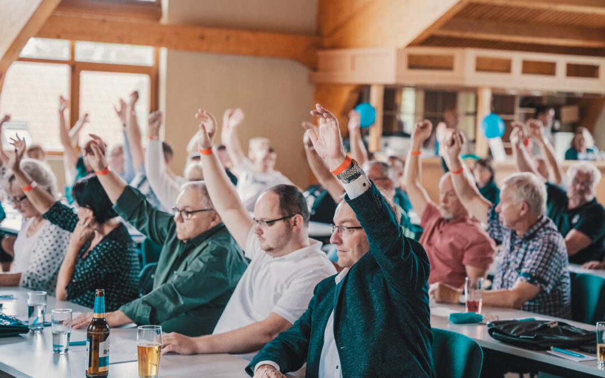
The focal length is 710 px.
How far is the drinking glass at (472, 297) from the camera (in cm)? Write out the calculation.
Edge pixels: (478, 277), (477, 313)
Real span ≈ 17.1 cm
Span in pixels = √((478 - 477)² + (313 - 277)²) = 36 px
Distance = focal length × real span / span in pixels = 710 × 17.1 / 36 = 337.3 cm
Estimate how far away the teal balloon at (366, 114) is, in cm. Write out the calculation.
Edge pixels: (365, 102), (365, 127)
Real span ≈ 31.8 cm
Span in pixels = 127 - 102 = 25 px
Distance = focal length × real span / span in pixels = 710 × 31.8 / 25 = 903.1 cm
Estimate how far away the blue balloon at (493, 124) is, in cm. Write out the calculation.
Edge pixels: (492, 112), (492, 138)
Real span ≈ 29.5 cm
Span in pixels = 138 - 112 = 26 px
Distance = focal length × real span / span in pixels = 710 × 29.5 / 26 = 805.6 cm
